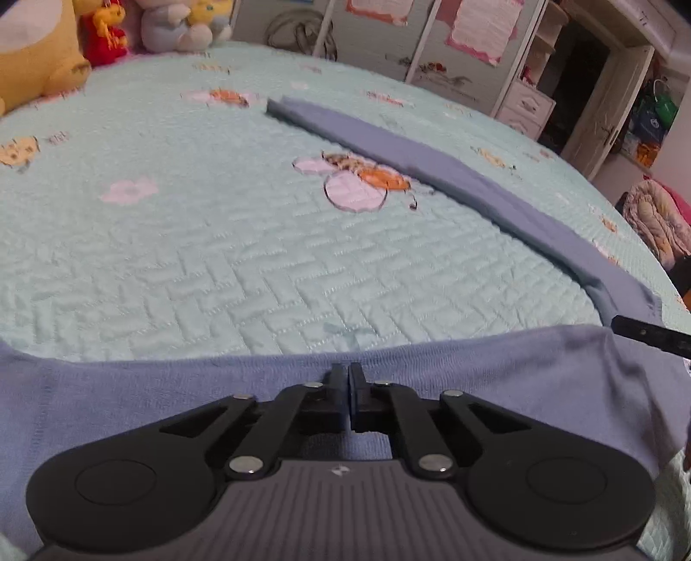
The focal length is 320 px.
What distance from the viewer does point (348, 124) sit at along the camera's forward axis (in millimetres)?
445

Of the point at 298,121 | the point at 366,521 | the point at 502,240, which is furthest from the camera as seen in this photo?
the point at 298,121

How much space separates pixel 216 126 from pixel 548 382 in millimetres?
447

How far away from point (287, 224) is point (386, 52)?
2.291 m

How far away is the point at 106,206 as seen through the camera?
0.205m

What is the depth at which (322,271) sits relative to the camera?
21.9cm

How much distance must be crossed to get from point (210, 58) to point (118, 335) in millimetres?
1029

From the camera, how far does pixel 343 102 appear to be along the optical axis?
599mm

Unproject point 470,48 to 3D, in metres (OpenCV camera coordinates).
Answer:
(0.923, -1.730, 1.644)

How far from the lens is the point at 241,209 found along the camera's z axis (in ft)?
0.804

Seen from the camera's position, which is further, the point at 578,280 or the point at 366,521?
the point at 578,280

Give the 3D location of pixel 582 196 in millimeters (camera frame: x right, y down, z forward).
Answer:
(810, -322, 811)

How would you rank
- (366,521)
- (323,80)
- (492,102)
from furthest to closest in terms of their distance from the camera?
(492,102)
(323,80)
(366,521)

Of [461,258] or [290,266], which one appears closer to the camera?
[290,266]

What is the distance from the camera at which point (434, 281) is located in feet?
0.810

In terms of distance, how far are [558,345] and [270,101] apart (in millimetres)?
492

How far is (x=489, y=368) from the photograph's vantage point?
0.171m

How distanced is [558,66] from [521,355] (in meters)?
5.134

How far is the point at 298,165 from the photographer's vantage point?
0.324m

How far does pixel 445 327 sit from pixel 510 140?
108.3 centimetres

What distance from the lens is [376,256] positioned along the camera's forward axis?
0.248 metres

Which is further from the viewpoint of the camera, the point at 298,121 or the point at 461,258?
the point at 298,121

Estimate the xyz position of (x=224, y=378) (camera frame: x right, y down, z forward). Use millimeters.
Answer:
(-51, 38, 132)
